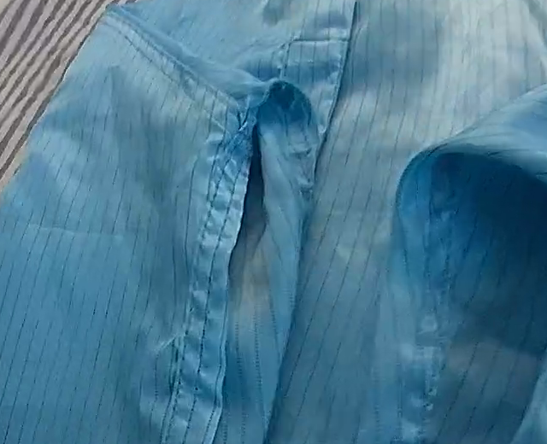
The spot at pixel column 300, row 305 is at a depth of 0.136 metres.
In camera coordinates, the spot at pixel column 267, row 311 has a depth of 0.135 metres.
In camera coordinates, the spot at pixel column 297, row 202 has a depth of 0.158 metres.
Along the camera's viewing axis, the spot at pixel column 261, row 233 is 0.151 metres out.
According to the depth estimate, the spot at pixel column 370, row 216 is 0.154 metres from the camera.
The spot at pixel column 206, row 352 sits 0.128 metres from the camera.
